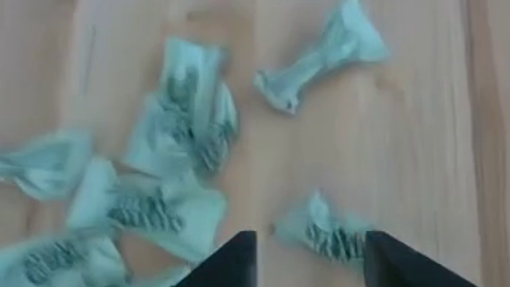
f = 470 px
A tight bounding box around the pale green packet near (x=45, y=165) must grow to also include the green-white packet near (x=185, y=131). Which side edge has to be pushed outward, the right or left one? -> right
If someone at the camera is told to take the rightmost of the two, which do they pick, the pale green packet near (x=45, y=165) or the green-white packet near (x=185, y=131)? -> the green-white packet
